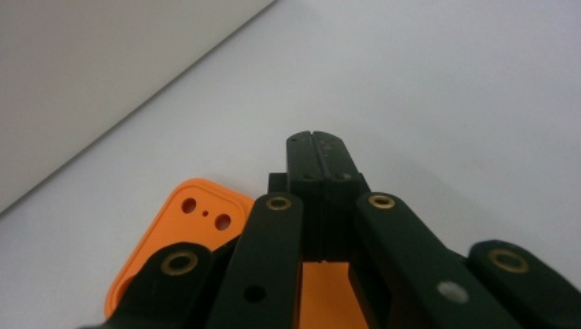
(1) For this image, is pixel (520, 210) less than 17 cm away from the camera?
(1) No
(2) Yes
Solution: (2)
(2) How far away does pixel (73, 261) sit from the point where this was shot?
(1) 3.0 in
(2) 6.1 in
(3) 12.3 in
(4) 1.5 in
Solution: (2)
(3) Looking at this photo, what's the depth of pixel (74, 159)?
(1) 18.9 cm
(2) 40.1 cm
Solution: (1)
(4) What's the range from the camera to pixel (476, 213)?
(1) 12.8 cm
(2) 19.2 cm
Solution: (1)
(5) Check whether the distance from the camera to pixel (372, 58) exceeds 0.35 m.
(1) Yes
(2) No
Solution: (2)
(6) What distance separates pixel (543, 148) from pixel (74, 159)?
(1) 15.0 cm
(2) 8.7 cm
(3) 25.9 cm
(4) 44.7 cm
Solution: (3)
